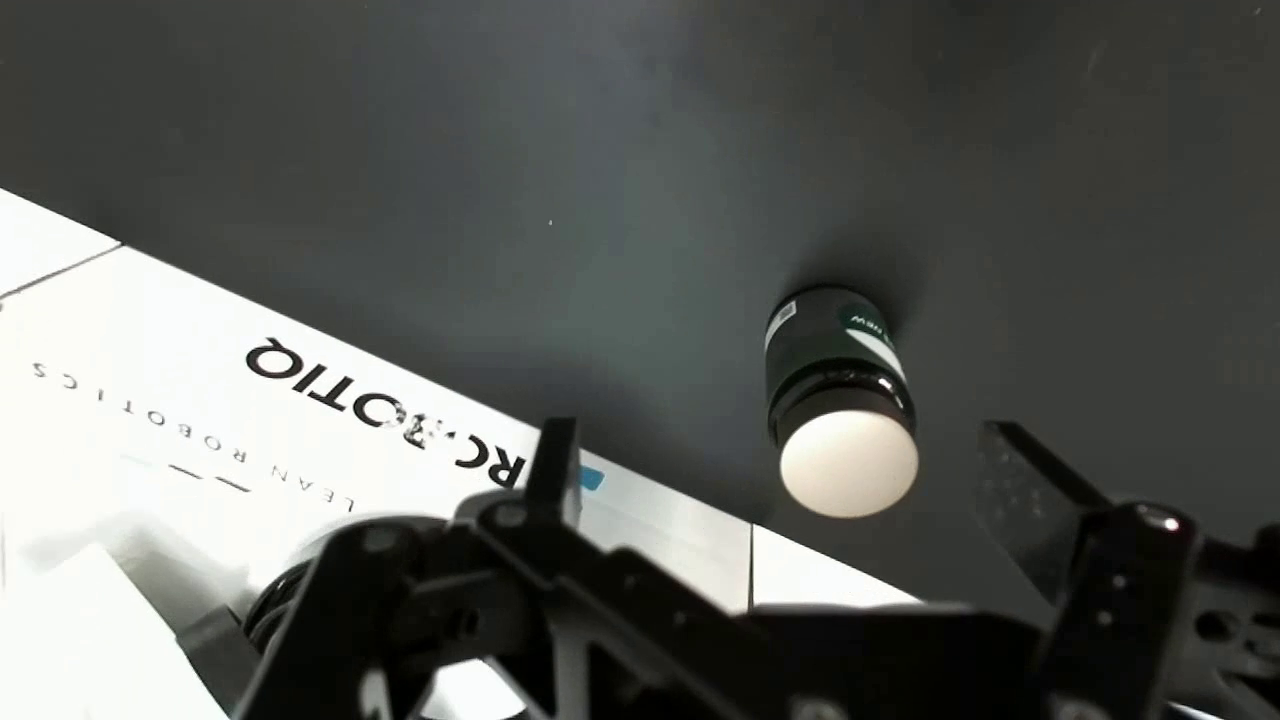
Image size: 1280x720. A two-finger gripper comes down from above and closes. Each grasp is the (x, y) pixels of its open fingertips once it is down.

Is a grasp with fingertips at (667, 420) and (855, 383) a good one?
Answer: No

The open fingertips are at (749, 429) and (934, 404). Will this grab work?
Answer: Yes

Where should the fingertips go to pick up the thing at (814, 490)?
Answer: [[744, 431], [940, 402]]

